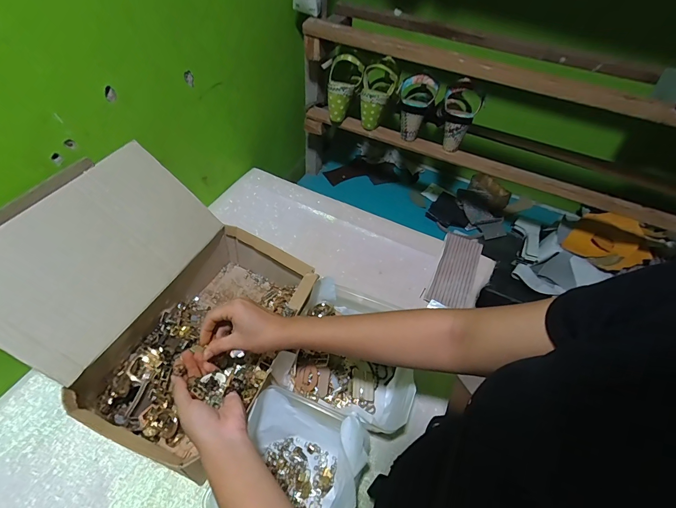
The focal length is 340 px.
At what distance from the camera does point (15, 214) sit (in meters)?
0.431

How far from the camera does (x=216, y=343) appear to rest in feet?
1.417

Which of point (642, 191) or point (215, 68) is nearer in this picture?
point (215, 68)

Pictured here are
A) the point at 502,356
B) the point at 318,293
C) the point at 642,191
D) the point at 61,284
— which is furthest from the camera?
the point at 642,191

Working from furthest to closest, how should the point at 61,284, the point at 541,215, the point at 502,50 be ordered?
the point at 541,215, the point at 502,50, the point at 61,284

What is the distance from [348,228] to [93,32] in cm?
52.2

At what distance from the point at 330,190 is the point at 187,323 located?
2.079ft

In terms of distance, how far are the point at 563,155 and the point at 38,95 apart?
3.461 feet

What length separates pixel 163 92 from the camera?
1.901 feet

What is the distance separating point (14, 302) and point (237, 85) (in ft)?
1.928

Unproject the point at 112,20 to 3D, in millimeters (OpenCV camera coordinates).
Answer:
(-308, -318, 469)

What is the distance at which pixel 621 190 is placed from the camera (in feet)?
2.923

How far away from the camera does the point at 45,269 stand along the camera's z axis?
446 mm

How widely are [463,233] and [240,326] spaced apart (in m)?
0.765

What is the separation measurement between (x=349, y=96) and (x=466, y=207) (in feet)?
1.571

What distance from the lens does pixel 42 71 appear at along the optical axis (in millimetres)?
404

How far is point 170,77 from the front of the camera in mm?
580

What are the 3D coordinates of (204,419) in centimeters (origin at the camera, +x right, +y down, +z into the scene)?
(-14.7, 18.2, 37.9)

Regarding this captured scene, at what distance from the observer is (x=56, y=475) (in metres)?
0.456

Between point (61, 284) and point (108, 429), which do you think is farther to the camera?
point (61, 284)

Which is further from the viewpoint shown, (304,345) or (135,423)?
(135,423)

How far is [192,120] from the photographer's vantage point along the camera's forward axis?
2.164ft

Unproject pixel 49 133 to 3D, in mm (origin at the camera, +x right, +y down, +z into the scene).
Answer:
(-366, -153, 436)
